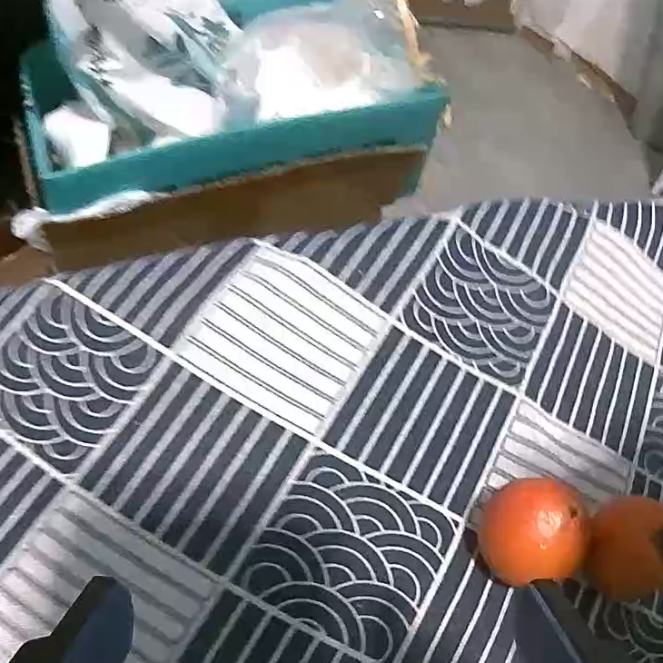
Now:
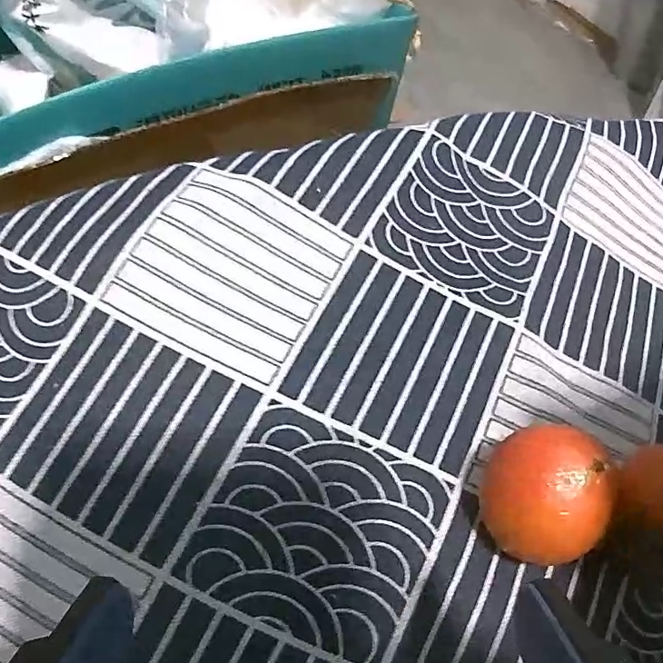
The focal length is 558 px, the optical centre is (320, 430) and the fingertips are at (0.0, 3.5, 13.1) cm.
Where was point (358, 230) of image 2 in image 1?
[391, 307]
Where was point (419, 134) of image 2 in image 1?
[445, 224]
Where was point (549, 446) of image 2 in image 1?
[535, 494]
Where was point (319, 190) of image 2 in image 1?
[360, 272]
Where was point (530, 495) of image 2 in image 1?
[517, 533]
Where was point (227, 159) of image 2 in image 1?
[283, 237]
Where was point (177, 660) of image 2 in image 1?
[233, 649]
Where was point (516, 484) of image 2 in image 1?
[507, 523]
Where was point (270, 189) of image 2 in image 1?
[320, 269]
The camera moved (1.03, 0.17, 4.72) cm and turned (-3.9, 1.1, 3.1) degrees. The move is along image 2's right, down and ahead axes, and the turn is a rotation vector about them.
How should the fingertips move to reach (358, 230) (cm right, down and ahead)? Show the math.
Same point in image 1: (391, 307)
Lens distortion: too large to triangulate
Estimated depth ~ 21.5 cm
Right of the camera ~ 1.5 cm
Down from the camera ~ -8.1 cm
From the fingertips = (right, down, depth) - fingertips = (1.5, -8.1, 21.5) - (0.0, 3.5, 13.1) = (1.5, -11.6, 8.4) cm
Between the fingers? no
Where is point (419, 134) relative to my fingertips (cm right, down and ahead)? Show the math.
Same point in image 1: (445, 224)
Lens distortion: too large to triangulate
Estimated depth ~ 22.5 cm
Right of the camera ~ 4.5 cm
Down from the camera ~ -13.4 cm
From the fingertips = (right, down, depth) - fingertips = (4.5, -13.4, 22.5) - (0.0, 3.5, 13.1) = (4.5, -16.9, 9.4) cm
Between the fingers? no
